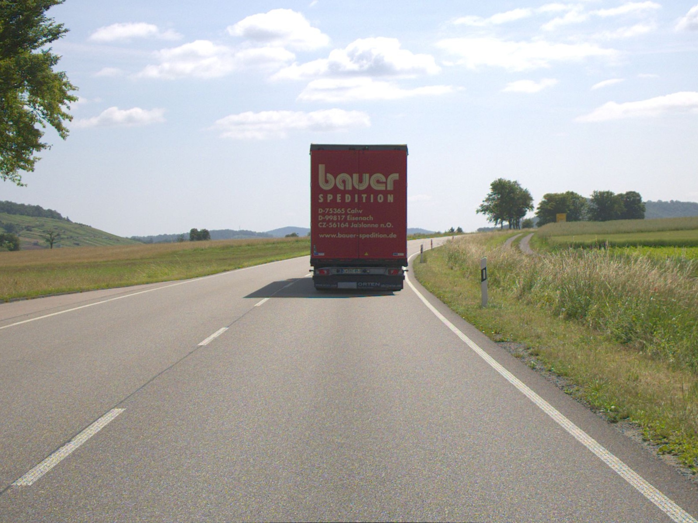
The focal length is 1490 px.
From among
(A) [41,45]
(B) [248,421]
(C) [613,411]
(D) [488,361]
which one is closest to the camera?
(B) [248,421]

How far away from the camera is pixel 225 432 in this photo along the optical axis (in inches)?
461

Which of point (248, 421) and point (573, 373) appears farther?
point (573, 373)

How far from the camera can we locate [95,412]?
13.0m

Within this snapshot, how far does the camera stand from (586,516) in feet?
27.2

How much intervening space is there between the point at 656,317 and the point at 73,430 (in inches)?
446

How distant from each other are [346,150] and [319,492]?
29720 millimetres

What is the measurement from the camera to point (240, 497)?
884cm

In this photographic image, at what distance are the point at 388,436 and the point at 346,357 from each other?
24.6ft

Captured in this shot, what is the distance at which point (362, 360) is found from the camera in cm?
1863

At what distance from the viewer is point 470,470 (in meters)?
9.95

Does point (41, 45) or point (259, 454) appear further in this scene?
point (41, 45)

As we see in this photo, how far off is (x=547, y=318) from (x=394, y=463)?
57.4 feet

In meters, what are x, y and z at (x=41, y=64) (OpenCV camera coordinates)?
(-7.61, -4.85, 36.96)

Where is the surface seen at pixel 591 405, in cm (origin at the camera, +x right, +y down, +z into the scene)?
(227, 134, 1398)

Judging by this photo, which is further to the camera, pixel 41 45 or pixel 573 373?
pixel 41 45

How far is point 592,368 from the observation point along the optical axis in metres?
17.2

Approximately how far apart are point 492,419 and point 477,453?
2.11 metres

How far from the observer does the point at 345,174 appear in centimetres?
3842

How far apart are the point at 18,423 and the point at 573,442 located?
4502 millimetres

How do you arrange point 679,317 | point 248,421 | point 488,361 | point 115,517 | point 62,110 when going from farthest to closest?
1. point 62,110
2. point 679,317
3. point 488,361
4. point 248,421
5. point 115,517

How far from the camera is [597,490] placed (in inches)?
360

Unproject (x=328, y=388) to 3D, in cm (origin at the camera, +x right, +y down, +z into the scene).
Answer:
(-21, 128, 1515)
